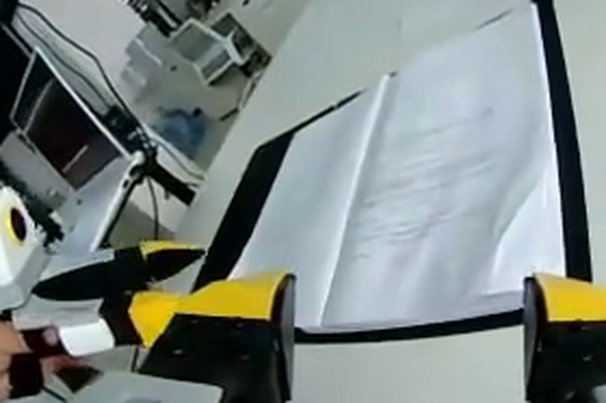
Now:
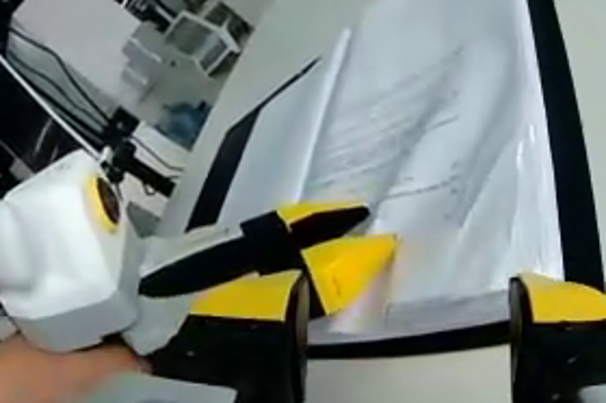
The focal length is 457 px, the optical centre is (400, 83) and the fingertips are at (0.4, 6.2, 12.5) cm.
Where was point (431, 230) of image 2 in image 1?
[460, 243]
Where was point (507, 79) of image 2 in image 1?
[531, 137]
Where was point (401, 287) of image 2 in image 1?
[424, 284]
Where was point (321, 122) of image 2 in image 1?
[365, 154]
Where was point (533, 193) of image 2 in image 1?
[548, 217]
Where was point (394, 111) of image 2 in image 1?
[431, 150]
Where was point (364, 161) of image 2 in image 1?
[405, 186]
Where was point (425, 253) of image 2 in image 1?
[458, 261]
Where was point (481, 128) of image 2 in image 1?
[507, 173]
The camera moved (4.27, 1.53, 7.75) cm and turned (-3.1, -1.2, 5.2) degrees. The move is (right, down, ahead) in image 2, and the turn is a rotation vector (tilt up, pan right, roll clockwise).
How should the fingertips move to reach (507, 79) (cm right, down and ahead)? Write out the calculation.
In image 1: (531, 137)
Lens distortion: too large to triangulate
Depth by eye ≈ 22.8 cm
Right of the camera ≈ 5.5 cm
Down from the camera ≈ -0.2 cm
Offset = (right, down, depth) - fingertips = (5.5, -0.2, 22.8) - (0.4, 6.2, 12.5) = (5.1, -6.4, 10.3) cm
Between the fingers? no
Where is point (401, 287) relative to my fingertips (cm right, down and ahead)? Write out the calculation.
In image 1: (424, 284)
Lens distortion: too large to triangulate
Depth by eye ≈ 18.9 cm
Right of the camera ≈ 0.1 cm
Down from the camera ≈ 9.0 cm
Offset = (right, down, depth) - fingertips = (0.1, 9.0, 18.9) - (0.4, 6.2, 12.5) = (-0.3, 2.8, 6.4) cm
Between the fingers? no
